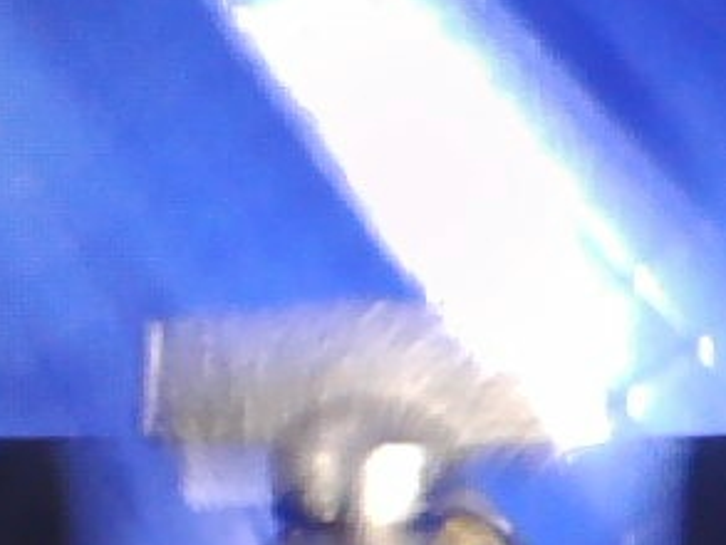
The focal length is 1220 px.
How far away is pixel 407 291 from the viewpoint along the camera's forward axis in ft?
0.982

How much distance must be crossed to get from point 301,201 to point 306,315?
1.14 inches

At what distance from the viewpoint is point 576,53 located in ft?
1.034

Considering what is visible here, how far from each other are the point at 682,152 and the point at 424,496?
5.60 inches

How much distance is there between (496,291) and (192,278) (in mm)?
75

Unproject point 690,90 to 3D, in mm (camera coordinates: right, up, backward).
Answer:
(83, 46, -309)

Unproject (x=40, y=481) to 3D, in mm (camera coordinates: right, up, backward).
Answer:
(-28, -18, -110)

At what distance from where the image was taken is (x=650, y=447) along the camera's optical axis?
31.6cm

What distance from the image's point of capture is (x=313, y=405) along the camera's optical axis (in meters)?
0.217

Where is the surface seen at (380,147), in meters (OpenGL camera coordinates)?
(0.004, 0.032, -0.310)

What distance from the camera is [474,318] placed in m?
0.300

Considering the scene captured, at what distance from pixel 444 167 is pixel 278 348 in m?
0.062

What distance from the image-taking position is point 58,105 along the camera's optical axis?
0.315 metres

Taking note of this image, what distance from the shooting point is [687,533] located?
0.109 meters

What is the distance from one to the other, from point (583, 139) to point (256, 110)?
8.4 cm

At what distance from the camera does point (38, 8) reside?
0.328 meters

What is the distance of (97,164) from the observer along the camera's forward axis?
1.009 feet

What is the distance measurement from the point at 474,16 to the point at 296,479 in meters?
0.165
